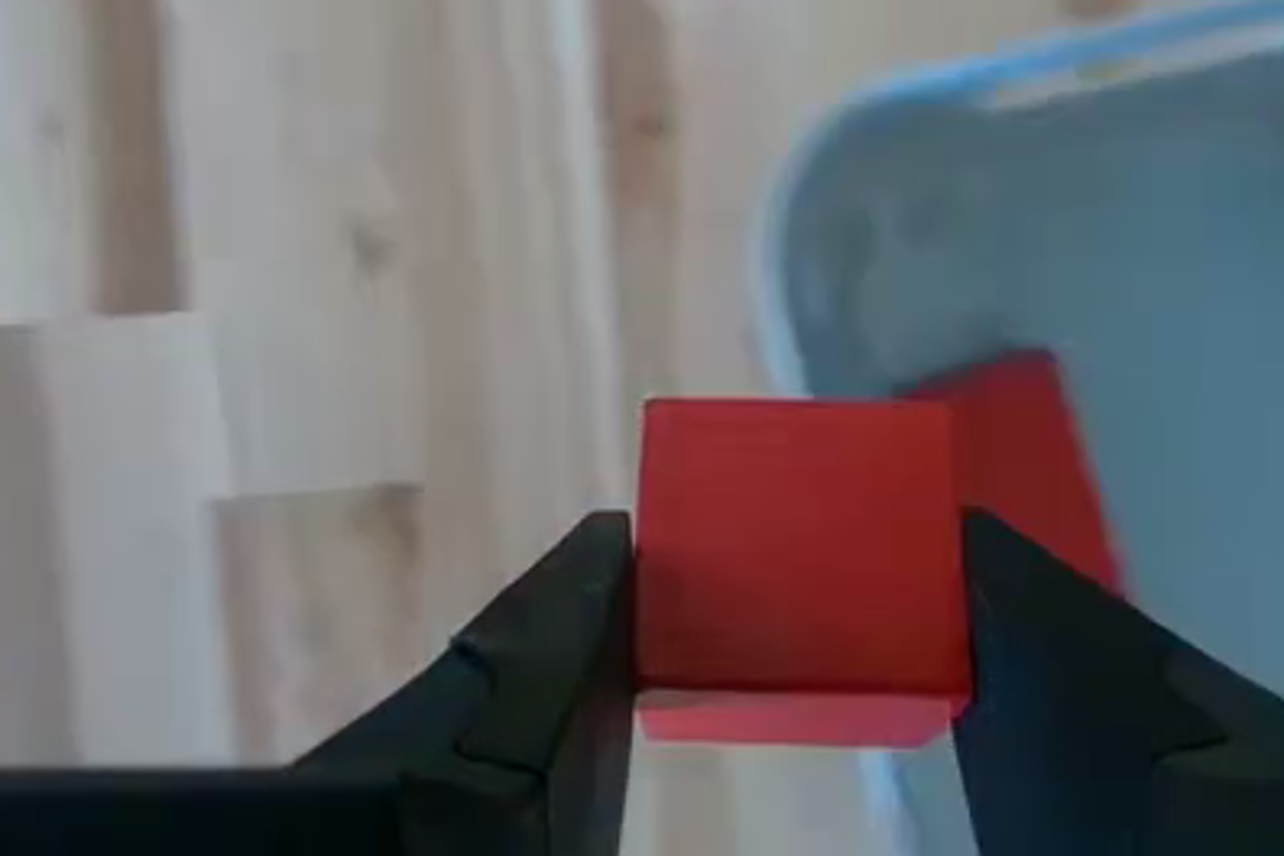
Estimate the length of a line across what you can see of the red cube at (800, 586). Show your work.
Physical span ~ 3.4 cm
Endpoints: (800, 400), (800, 744)
Span in the image = 744 - 400 = 344 px
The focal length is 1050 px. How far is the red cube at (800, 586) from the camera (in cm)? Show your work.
Distance from the camera = focal length * physical span / span in the image = 1050 * 3.4 / 344 = 10.4 cm
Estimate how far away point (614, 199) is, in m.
0.224
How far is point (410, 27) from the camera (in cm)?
22.1
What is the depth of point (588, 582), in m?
0.087
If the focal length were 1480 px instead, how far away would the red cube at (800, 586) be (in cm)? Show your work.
Distance from the camera = focal length * physical span / span in the image = 1480 * 3.4 / 344 = 14.6 cm
